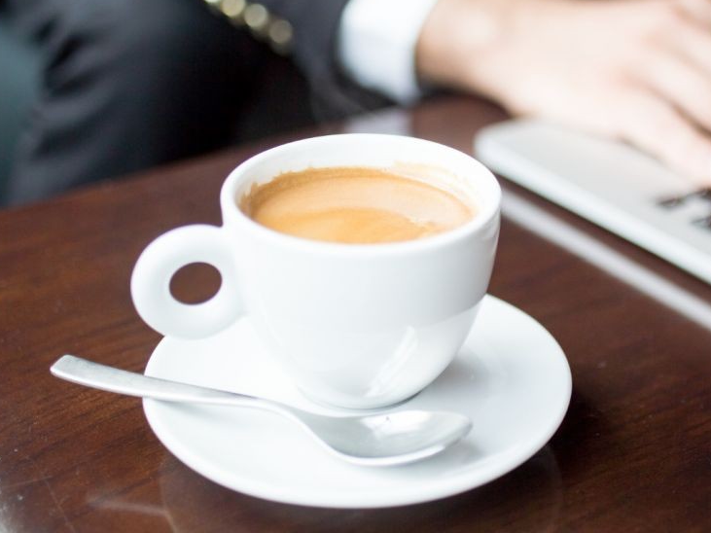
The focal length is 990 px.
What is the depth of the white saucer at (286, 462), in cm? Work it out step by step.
Opposite edges: (151, 430), (571, 384)
Actual span ≈ 14.9 cm
Span in pixels = √((571 - 151)² + (430 - 384)²) = 423 px
Distance = focal length · actual span / span in pixels = 990 · 14.9 / 423 = 34.9 cm
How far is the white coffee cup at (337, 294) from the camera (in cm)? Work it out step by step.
Opposite edges: (132, 271), (493, 271)
Actual span ≈ 12.9 cm
Span in pixels = 493 - 132 = 361 px
Distance = focal length · actual span / span in pixels = 990 · 12.9 / 361 = 35.4 cm
